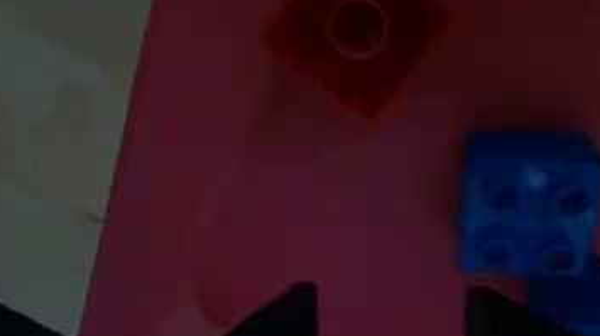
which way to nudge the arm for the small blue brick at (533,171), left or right right
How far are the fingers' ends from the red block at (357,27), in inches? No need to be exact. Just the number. 2
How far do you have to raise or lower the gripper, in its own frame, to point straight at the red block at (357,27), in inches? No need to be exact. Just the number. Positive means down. -2
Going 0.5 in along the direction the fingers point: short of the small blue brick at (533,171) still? Yes.
